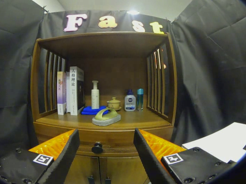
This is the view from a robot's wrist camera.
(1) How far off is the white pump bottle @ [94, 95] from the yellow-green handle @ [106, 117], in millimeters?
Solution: 228 millimeters.
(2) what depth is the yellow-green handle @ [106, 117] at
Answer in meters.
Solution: 0.407 meters.
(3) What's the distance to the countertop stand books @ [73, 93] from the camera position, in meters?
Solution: 0.502 meters.
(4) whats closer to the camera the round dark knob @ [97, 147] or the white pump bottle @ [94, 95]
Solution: The round dark knob.
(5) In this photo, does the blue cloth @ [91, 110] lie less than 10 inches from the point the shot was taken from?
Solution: No.
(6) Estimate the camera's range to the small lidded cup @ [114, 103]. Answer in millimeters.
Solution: 615 millimeters.
